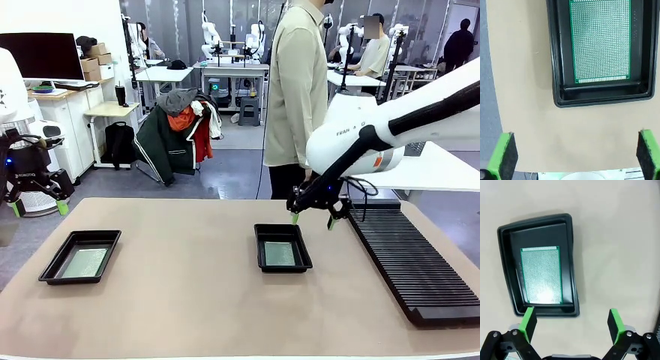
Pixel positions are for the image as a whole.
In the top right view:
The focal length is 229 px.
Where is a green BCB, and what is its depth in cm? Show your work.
Location: (602, 39)
Edges: (572, 40), (630, 37)
Apparent span = √((630 − 572)² + (40 − 37)²) = 58 px
True span ≈ 7.9 cm
Depth = focal length × true span ÷ apparent span = 229 × 7.9 ÷ 58 = 31.2 cm
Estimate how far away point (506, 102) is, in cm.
33.2
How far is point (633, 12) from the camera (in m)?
0.288
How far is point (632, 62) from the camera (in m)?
0.315
